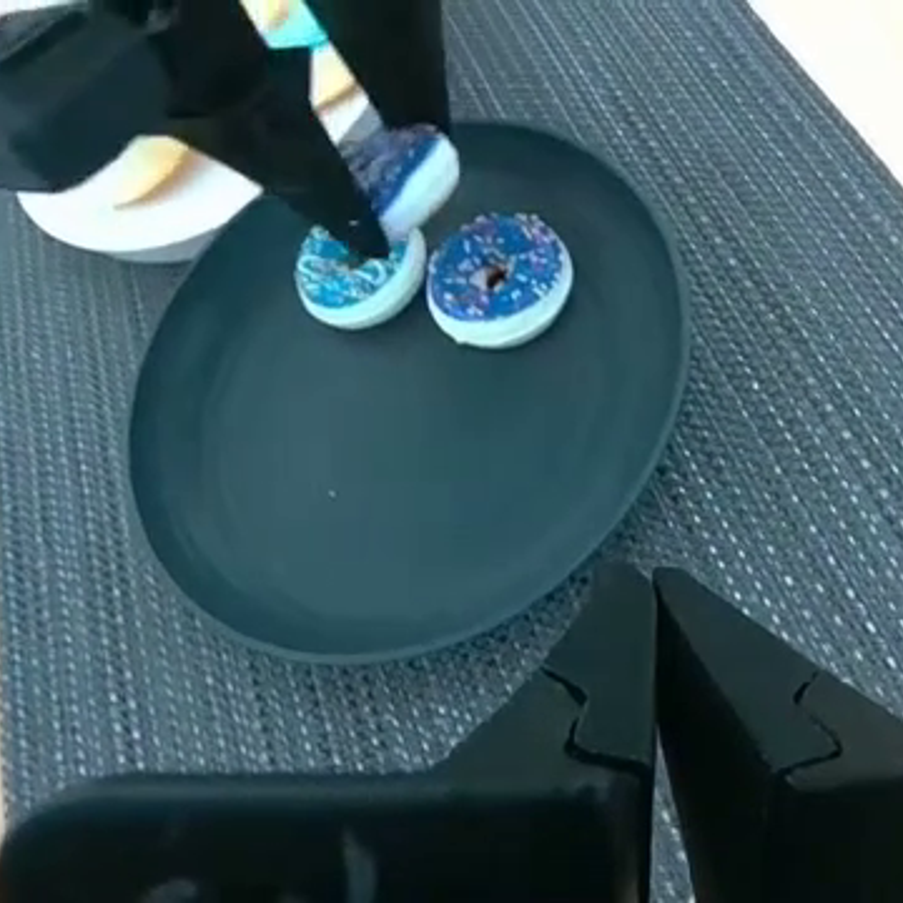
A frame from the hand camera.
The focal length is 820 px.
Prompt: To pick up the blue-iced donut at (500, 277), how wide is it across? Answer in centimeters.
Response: 4.9 cm

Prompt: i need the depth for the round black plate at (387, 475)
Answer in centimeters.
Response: 27.0 cm

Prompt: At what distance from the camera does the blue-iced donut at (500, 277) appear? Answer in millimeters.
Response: 277 mm

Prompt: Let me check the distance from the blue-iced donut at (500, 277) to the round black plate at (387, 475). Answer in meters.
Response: 0.077 m

